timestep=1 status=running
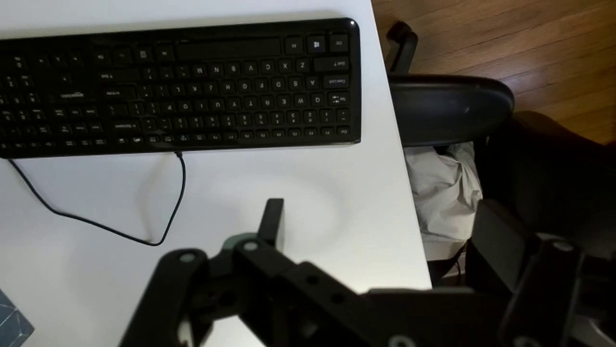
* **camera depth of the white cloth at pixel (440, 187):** 650 mm
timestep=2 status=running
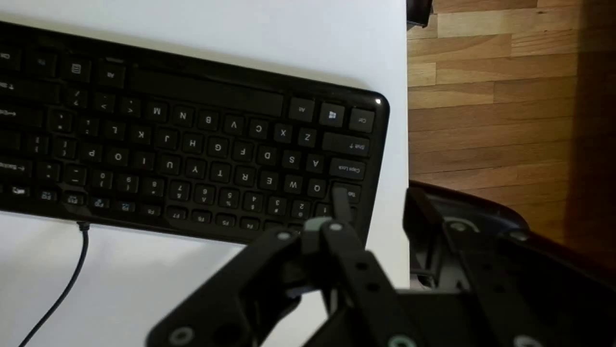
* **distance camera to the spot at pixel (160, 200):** 275 mm
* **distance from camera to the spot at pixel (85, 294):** 300 mm
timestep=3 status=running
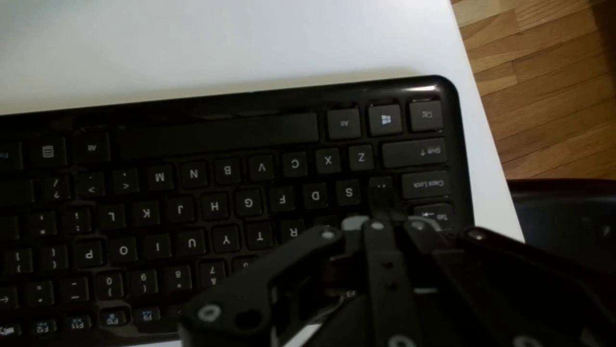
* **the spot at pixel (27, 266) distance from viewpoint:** 195 mm
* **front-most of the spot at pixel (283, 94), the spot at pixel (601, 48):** the spot at pixel (283, 94)
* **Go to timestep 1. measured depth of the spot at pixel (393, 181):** 458 mm
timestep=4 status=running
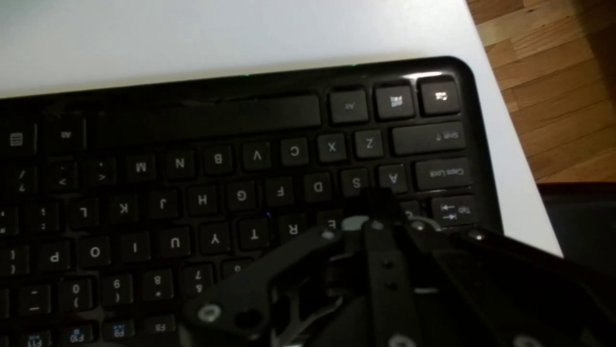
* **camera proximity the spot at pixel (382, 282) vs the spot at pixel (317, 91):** the spot at pixel (382, 282)
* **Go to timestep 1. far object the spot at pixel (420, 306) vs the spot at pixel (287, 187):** the spot at pixel (287, 187)
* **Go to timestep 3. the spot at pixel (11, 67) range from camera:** 208 mm
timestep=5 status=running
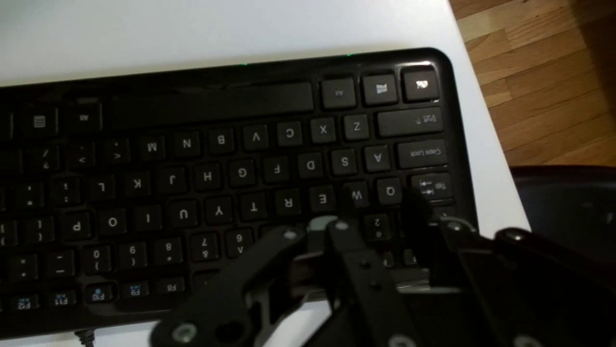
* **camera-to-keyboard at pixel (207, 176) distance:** 194 mm
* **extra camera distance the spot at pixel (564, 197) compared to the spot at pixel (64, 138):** 84 mm
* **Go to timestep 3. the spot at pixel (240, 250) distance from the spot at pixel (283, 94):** 93 mm
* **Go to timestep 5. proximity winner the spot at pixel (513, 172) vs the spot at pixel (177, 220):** the spot at pixel (177, 220)
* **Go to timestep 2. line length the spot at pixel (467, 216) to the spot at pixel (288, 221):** 206 mm
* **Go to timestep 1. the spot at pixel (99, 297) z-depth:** 575 mm
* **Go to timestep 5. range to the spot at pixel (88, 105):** 195 mm
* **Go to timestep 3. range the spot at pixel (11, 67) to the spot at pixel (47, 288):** 130 mm
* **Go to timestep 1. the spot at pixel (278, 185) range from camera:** 465 mm
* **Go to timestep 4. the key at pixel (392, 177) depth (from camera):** 176 mm
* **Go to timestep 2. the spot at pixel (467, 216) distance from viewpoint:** 375 mm
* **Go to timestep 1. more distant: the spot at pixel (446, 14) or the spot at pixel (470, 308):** the spot at pixel (446, 14)
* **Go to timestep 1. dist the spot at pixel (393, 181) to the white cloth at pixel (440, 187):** 233 mm
